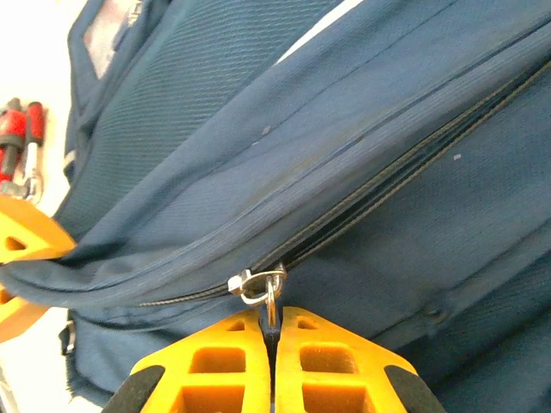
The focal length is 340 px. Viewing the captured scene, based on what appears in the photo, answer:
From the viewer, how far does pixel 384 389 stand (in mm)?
57

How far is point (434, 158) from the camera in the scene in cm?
8.8

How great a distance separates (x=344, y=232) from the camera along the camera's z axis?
0.094m

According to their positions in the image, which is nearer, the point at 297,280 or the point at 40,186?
the point at 297,280

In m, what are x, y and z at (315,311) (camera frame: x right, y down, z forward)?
(0.012, 0.031, 0.097)

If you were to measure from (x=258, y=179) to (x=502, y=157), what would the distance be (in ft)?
0.216

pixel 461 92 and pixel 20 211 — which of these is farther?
pixel 20 211

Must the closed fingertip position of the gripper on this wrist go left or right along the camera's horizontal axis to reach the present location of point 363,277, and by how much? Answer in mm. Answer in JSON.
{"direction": "right", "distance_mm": 25}

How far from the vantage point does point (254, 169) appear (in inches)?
3.86

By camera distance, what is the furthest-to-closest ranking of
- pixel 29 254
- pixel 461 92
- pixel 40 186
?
pixel 40 186, pixel 29 254, pixel 461 92

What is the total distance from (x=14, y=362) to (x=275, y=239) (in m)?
0.409

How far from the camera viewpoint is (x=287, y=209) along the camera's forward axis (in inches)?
3.34

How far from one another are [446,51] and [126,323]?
12.9cm

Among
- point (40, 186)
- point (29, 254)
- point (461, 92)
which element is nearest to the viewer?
point (461, 92)

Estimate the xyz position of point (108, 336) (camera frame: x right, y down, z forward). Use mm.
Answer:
(-59, 48, 121)

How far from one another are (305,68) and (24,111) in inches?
22.42

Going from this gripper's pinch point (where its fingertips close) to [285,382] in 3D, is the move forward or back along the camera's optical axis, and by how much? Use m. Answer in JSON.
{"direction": "back", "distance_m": 0.035}

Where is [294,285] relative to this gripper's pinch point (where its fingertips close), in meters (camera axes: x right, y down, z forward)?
(0.005, -0.011, 0.004)

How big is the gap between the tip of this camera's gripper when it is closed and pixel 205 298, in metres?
0.023

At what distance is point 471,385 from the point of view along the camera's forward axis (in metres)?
0.096

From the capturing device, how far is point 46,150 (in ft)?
1.414

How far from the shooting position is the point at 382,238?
0.313 ft

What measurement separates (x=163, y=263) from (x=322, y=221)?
47mm

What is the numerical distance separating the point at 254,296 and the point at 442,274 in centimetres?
5.3

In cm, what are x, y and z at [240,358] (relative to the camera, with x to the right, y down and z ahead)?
(-0.7, 3.3, 7.2)

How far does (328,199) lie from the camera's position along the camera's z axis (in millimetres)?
87

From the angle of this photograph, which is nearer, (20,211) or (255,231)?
(255,231)
